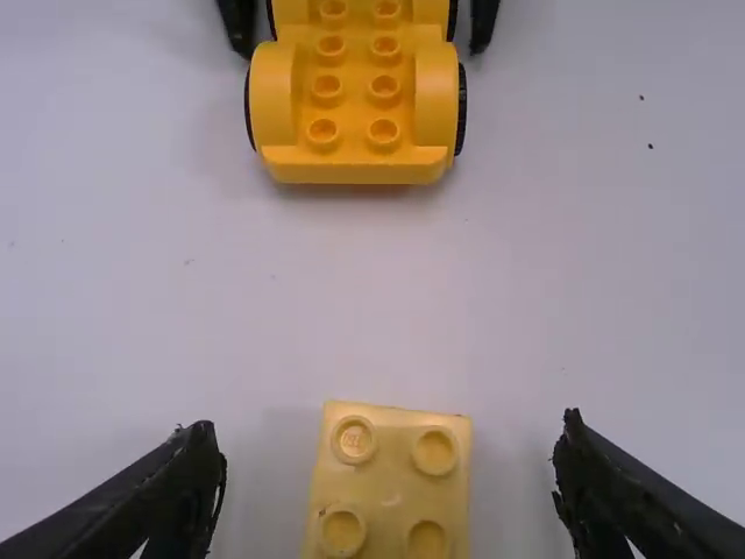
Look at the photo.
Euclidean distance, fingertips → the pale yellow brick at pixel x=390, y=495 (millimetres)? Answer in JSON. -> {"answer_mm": 9}
